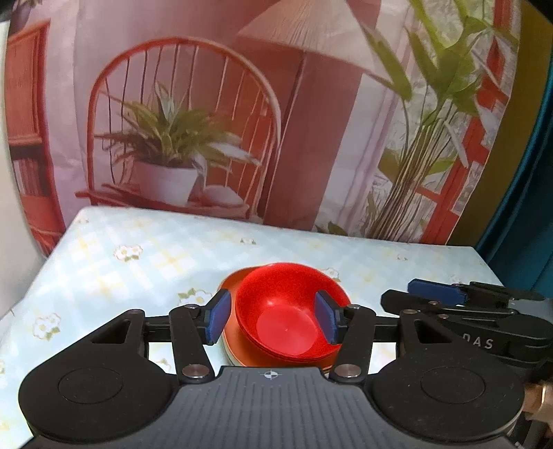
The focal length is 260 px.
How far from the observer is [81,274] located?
276 mm

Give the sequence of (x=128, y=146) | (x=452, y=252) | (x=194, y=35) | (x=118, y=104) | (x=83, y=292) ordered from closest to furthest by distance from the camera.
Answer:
(x=83, y=292) < (x=194, y=35) < (x=118, y=104) < (x=128, y=146) < (x=452, y=252)

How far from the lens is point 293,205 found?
539 millimetres

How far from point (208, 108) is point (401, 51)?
1.245 feet

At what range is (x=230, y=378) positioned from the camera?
5.8 centimetres

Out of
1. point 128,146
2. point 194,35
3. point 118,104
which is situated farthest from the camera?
point 128,146

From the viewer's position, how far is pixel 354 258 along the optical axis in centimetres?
44.2

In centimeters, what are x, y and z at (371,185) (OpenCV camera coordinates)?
(20.7, -10.0, 50.9)

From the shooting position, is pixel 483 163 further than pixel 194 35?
Yes

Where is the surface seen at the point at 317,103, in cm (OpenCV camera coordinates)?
(8.2, -23.0, 41.5)

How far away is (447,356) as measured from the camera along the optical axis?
0.182 ft

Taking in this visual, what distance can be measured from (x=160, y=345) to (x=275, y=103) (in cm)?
40.8

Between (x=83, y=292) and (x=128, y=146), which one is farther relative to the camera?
(x=128, y=146)

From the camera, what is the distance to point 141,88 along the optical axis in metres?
0.382

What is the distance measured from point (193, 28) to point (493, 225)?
0.977 m

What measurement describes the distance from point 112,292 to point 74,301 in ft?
0.176

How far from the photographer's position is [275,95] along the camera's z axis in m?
0.407

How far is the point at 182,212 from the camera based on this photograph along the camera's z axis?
520 millimetres

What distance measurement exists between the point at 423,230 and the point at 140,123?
67.4cm

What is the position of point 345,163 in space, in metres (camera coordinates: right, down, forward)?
(0.144, -0.136, 0.485)

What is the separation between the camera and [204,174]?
486mm

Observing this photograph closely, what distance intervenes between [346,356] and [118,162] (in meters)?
0.552

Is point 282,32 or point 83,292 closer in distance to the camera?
point 83,292
